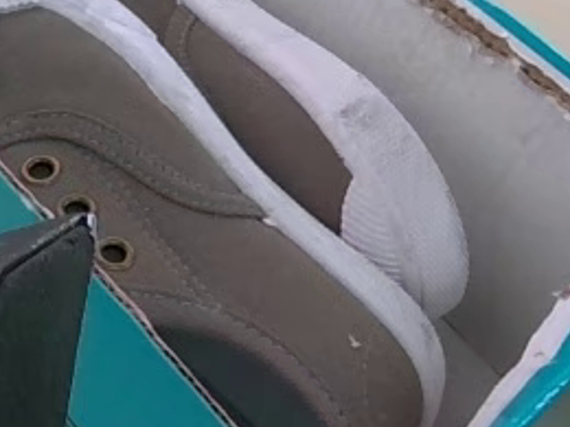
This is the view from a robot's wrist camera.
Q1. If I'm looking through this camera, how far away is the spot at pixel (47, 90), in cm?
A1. Approx. 21.2 cm

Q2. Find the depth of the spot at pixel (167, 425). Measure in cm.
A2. Approx. 15.1 cm

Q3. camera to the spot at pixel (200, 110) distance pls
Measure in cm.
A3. Approx. 22.2 cm

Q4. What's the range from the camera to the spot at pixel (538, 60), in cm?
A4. Approx. 23.2 cm

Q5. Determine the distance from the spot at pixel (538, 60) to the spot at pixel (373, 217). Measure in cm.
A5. Approx. 6.4 cm

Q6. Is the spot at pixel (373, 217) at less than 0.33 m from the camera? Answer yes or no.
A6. Yes

